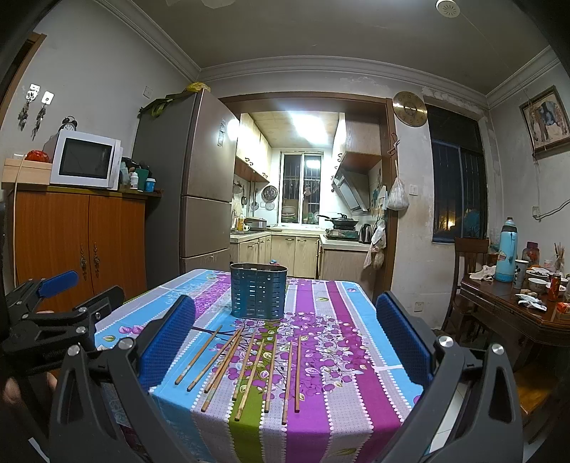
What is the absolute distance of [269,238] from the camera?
3365 mm

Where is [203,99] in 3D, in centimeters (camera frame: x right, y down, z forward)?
(-50.4, -83.9, 108.6)

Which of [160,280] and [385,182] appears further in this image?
[385,182]

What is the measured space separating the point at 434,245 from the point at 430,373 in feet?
6.318

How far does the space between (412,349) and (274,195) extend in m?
3.903

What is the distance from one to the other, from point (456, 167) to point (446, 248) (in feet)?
2.635

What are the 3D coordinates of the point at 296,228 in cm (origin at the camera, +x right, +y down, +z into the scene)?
(19.3, -13.6, 394.8)

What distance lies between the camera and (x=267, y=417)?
0.230 meters

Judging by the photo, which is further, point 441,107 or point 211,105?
point 441,107

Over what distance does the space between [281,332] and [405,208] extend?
1.513 metres

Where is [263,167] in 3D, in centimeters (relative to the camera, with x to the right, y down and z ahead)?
(-35.7, -106.3, 331.1)

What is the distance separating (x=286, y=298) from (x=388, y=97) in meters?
1.888

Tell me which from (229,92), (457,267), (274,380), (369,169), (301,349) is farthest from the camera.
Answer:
(369,169)

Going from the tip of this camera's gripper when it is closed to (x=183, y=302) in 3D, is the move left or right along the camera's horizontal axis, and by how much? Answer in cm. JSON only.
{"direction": "left", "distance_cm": 5.3}

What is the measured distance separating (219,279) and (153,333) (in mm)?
856

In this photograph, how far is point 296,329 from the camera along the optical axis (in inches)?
20.10

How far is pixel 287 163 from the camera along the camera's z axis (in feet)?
12.872

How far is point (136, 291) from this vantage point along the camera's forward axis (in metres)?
1.004

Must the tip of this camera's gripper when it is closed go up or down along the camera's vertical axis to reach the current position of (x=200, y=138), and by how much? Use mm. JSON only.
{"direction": "up", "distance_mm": 613}

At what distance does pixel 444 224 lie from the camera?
62.12 inches

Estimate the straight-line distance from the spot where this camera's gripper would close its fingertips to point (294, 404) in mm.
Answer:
254

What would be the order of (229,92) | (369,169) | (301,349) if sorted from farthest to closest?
(369,169), (229,92), (301,349)

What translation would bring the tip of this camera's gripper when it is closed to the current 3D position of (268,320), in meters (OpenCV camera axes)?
(-0.049, 0.191, 0.424)

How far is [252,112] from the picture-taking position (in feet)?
6.317

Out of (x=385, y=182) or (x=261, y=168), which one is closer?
(x=385, y=182)

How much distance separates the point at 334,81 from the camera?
157.2cm

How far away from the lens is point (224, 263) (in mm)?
1577
